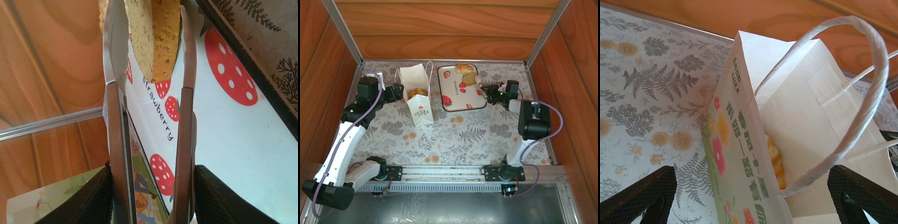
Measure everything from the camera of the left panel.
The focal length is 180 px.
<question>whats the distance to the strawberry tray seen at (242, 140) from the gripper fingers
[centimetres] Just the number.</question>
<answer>8.0</answer>
